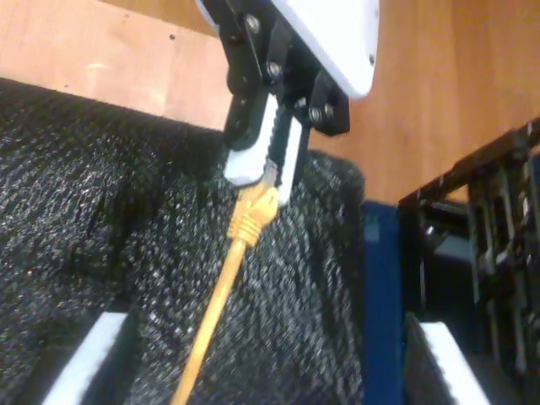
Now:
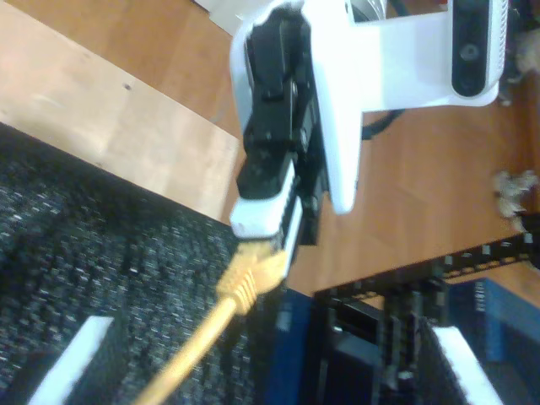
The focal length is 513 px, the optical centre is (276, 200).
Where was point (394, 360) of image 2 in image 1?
[488, 246]
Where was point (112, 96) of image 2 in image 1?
[160, 49]
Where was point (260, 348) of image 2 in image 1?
[348, 259]
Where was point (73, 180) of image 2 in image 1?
[135, 130]
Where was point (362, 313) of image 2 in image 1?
[452, 209]
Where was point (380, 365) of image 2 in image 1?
[475, 254]
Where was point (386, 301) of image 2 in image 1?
[471, 188]
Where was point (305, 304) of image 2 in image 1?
[391, 212]
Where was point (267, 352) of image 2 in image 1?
[357, 261]
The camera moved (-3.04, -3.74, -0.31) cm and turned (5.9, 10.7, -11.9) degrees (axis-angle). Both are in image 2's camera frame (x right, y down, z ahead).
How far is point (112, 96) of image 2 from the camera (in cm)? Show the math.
In image 1: (160, 49)
Lens distortion: small
Corrected for the turn = (160, 49) rotated by (-5.9, -10.7, 11.9) degrees = (89, 67)
Parallax in y = 67 − 96 = -29 px
Pixels from centre = 67 − 200 = -133 px
Depth = (focal length × move down − pixels from centre × move ahead) ÷ parallax = (513 × (-3.74) − (-133) × (-0.31)) ÷ (-29) = (-1918.62 − 41.23) ÷ (-29) = -1959.85 ÷ (-29) = 67.6 cm
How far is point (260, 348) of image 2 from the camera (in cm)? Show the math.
In image 1: (348, 259)
Lens distortion: small
Corrected for the turn = (348, 259) rotated by (-5.9, -10.7, 11.9) degrees = (233, 316)
Parallax in y = 316 − 348 = -32 px
Pixels from centre = 316 − 200 = 116 px
Depth = (focal length × move down − pixels from centre × move ahead) ÷ parallax = (513 × (-3.74) − 116 × (-0.31)) ÷ (-32) = (-1918.62 − (-35.96)) ÷ (-32) = -1882.66 ÷ (-32) = 58.8 cm
